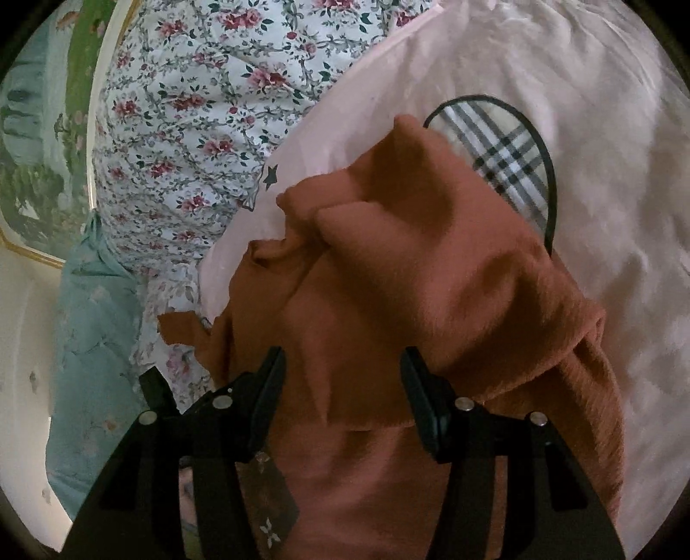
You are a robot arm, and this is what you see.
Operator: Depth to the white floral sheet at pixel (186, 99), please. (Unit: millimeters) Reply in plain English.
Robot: Looks like 254 millimetres.
